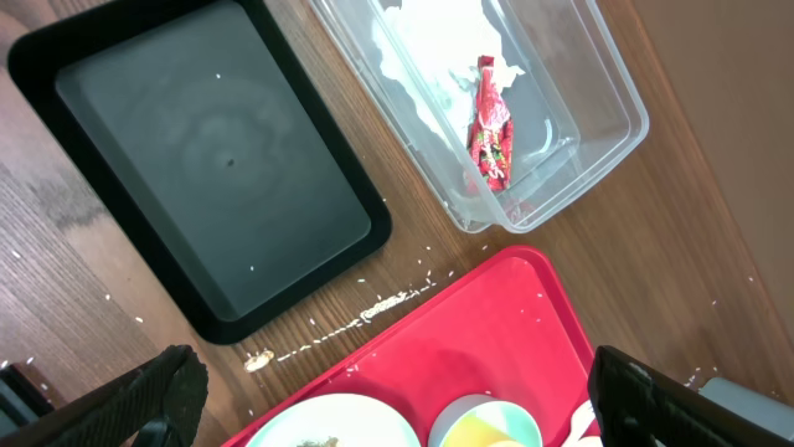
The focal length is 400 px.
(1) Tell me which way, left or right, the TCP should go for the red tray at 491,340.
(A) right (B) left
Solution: A
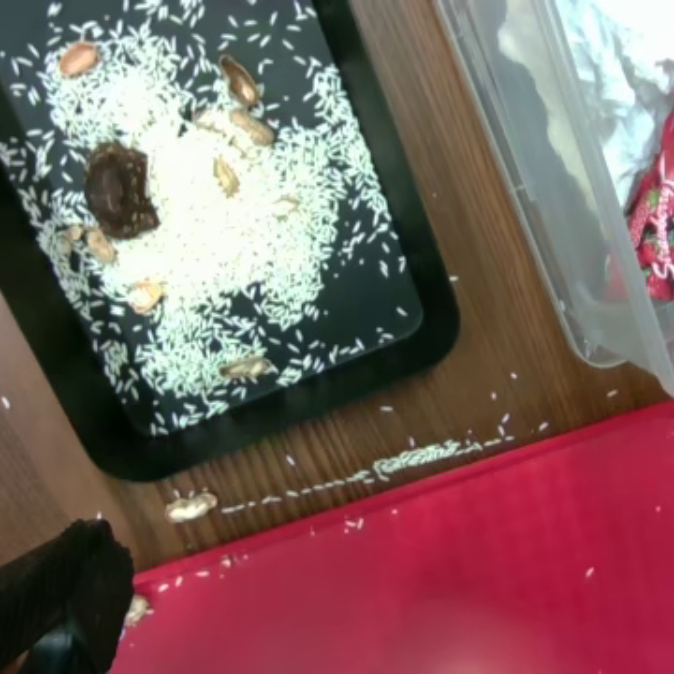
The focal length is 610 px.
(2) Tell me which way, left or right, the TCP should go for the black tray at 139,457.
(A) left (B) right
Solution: A
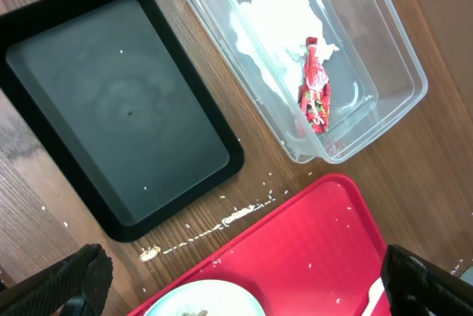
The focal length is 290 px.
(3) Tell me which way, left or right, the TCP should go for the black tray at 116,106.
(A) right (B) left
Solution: B
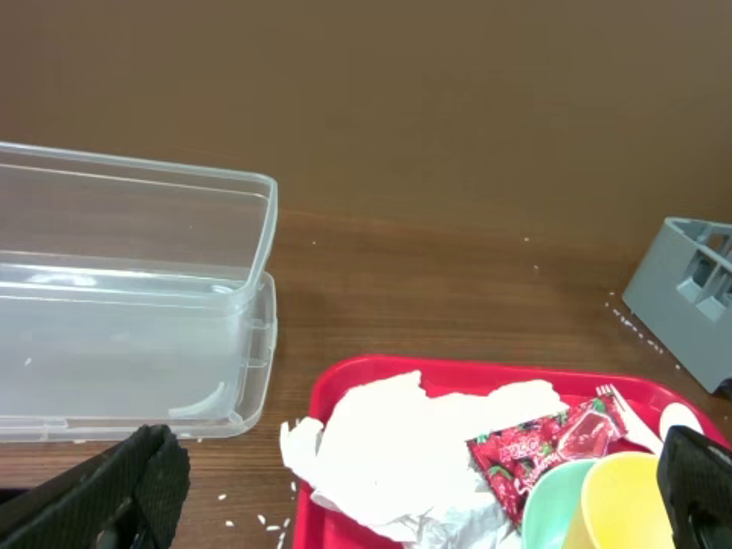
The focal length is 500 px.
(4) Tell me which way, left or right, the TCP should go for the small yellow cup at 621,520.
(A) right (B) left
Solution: A
